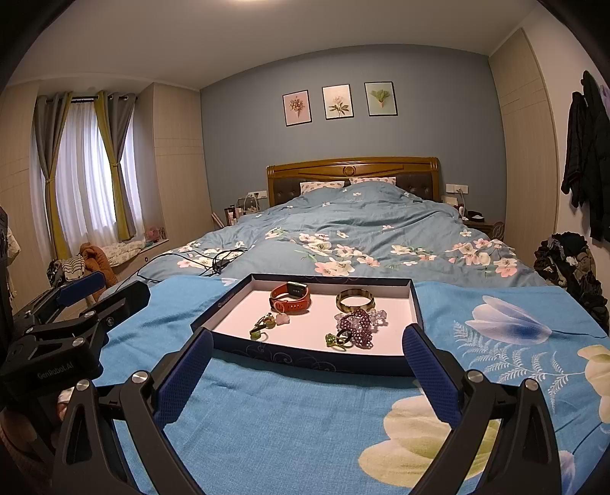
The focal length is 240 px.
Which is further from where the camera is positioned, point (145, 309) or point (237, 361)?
point (145, 309)

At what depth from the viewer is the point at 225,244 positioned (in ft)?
3.989

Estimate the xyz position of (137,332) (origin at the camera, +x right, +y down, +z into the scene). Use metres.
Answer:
(-0.290, 0.117, 0.312)

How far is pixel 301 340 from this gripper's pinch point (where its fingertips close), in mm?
179

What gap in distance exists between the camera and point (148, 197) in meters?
2.159

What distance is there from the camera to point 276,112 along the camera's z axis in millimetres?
2208

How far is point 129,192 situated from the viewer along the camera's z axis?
6.711ft

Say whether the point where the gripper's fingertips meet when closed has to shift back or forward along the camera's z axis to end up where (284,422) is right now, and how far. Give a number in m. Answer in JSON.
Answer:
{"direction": "forward", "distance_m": 0.052}

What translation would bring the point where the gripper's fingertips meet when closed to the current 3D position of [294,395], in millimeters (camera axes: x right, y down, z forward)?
(-13, 99, 84)

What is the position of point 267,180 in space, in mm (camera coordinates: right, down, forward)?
(-429, -929, 2482)

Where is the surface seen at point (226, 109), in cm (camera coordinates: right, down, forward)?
(-99.8, -193.2, 233.4)

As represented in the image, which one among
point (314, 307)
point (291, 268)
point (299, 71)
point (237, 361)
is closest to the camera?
point (237, 361)

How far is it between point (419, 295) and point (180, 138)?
295.5 centimetres

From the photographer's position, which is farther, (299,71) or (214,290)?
(299,71)

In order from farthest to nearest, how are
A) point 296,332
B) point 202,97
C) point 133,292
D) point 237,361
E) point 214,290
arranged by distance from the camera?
point 202,97
point 214,290
point 296,332
point 237,361
point 133,292

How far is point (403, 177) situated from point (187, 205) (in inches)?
95.64

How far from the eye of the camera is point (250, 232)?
1335 millimetres

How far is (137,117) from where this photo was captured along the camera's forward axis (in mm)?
1806

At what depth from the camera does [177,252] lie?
1.028 m

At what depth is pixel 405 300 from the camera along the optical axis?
35.6 centimetres

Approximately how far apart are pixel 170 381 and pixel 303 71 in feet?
9.339

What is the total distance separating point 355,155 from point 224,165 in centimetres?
160.7

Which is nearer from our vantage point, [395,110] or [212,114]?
[395,110]

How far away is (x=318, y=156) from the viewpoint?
2288 mm

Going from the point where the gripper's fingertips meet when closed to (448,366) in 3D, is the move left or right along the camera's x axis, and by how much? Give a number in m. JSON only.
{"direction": "right", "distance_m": 0.053}

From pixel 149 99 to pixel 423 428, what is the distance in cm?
312.4

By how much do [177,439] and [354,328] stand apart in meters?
0.251
